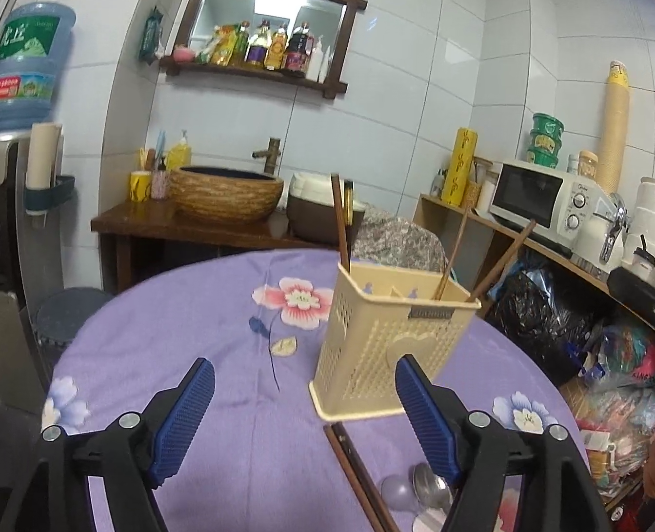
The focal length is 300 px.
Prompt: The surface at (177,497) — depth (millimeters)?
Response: 160 mm

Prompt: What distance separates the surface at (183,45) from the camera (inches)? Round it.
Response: 34 in

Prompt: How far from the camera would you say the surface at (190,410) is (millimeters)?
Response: 82 mm

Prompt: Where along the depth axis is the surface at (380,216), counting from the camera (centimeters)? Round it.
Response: 103 cm

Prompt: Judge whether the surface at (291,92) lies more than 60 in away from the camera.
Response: No

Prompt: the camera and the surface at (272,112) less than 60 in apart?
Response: Yes

